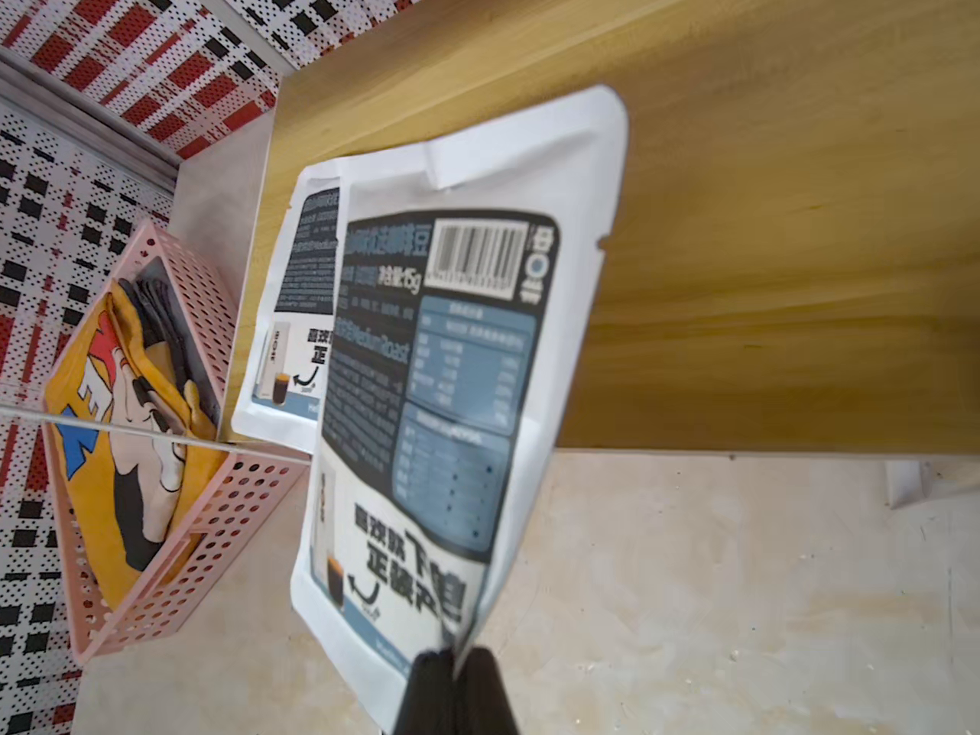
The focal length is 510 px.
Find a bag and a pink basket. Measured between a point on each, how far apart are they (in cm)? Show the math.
Bag: at (481, 213), depth ≈ 9.3 cm
Pink basket: at (252, 480), depth ≈ 42.0 cm
Difference across the image ≈ 19.1 cm
Depth difference = 42.0 - 9.3 = 32.7 cm
Straight-line distance = √(difference across the image² + depth difference²) = √(19.1² + 32.7²) = 37.9 cm
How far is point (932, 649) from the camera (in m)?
0.221
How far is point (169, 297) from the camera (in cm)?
53.0
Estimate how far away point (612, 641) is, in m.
0.291
